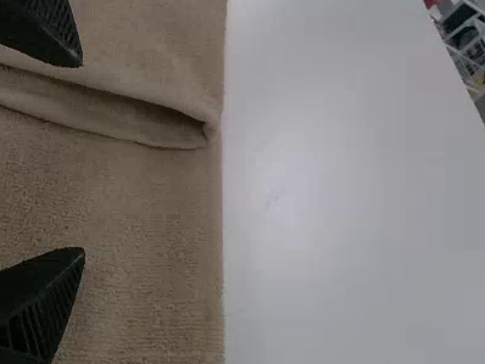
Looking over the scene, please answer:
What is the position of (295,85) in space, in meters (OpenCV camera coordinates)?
(0.047, -0.086, 0.424)

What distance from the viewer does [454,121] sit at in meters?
0.557

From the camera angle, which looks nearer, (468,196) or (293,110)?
(293,110)

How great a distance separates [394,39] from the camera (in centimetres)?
59.5

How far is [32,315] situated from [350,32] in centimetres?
49.2

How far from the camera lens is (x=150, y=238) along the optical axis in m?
0.264

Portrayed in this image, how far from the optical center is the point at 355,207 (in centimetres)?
37.4

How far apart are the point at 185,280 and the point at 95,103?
118mm

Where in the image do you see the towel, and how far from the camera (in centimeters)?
[145, 245], 26.1 centimeters

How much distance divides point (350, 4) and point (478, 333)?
1.339 feet

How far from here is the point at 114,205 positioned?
0.265 metres

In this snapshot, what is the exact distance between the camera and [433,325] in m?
0.346

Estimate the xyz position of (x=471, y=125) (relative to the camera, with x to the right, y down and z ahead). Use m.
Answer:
(0.279, -0.070, 0.572)

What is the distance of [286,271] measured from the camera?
0.303 m

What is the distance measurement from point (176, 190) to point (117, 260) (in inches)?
2.30

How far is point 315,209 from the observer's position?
1.146ft

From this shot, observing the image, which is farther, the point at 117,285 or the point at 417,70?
the point at 417,70

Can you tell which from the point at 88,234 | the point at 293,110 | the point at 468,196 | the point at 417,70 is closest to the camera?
the point at 88,234
